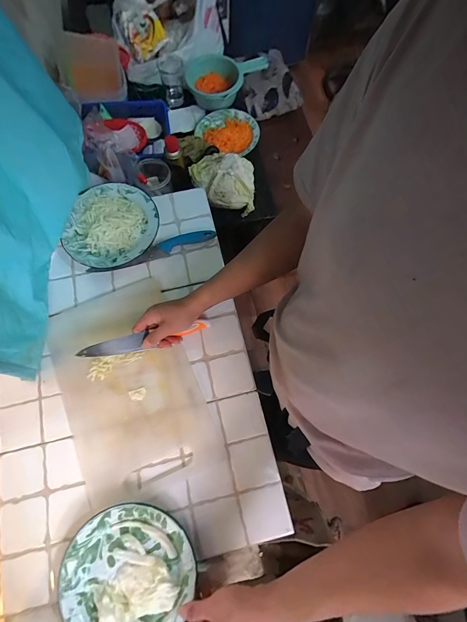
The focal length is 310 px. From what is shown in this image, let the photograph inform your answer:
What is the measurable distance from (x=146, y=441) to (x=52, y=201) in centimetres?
53.2

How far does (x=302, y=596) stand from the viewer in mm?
382

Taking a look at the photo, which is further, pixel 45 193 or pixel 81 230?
pixel 81 230

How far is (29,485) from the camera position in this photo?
0.55m

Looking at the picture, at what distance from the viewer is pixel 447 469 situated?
22.7cm

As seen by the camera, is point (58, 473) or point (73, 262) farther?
point (73, 262)

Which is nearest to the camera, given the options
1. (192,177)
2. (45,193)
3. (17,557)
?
(17,557)

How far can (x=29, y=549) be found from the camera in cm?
51.7

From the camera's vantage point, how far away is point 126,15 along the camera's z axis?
41.04 inches

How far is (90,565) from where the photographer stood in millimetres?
506

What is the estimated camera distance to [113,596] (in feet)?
1.59

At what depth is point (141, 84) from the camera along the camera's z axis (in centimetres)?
100.9

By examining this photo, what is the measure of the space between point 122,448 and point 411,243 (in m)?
0.57

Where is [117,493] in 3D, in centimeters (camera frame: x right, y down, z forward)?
(-20.6, 32.5, 54.4)

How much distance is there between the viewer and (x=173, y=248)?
2.248 feet

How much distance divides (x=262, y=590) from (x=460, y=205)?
1.688 feet

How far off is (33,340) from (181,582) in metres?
0.48

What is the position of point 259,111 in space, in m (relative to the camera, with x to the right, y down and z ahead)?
(0.122, -0.924, 1.410)

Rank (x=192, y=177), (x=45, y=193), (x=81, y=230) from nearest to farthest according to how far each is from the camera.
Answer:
(x=45, y=193) → (x=81, y=230) → (x=192, y=177)

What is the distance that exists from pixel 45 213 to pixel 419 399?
0.72 meters

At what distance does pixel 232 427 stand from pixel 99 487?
259 millimetres

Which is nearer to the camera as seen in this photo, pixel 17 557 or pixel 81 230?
pixel 17 557

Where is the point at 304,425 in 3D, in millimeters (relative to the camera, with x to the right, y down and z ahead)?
(107, 173, 460)
